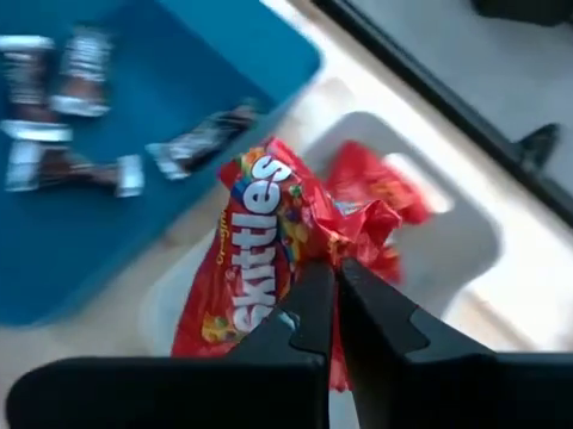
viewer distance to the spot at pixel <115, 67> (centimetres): 31
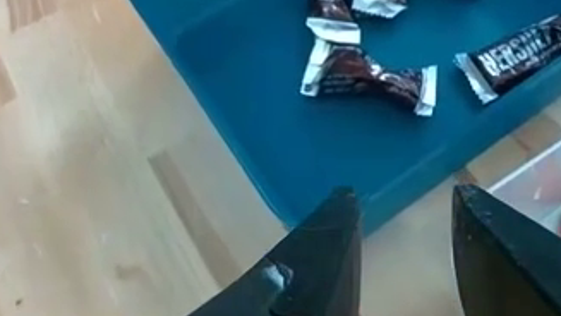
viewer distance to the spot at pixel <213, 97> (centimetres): 32
